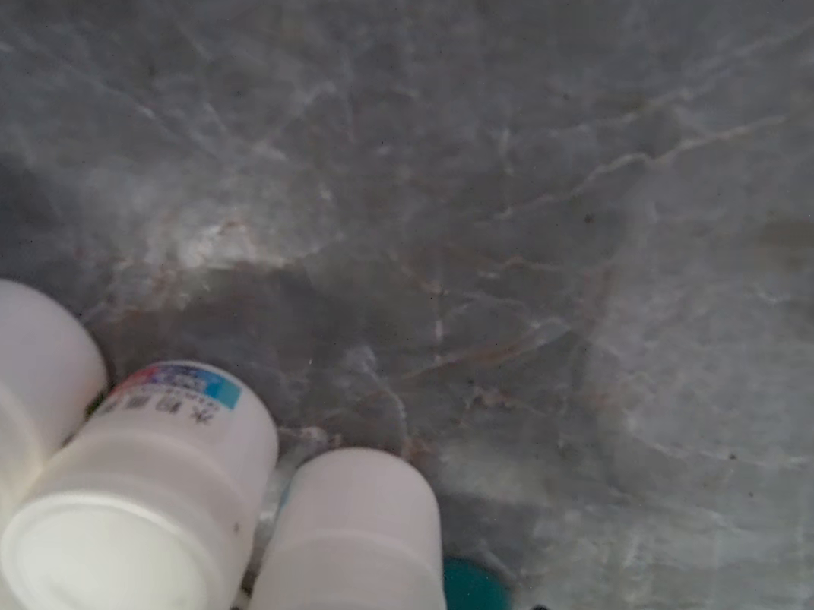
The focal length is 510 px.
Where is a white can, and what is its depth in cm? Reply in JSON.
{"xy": [126, 542], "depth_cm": 7.5}
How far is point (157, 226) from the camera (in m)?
0.084
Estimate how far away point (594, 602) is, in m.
0.120
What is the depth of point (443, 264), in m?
0.085
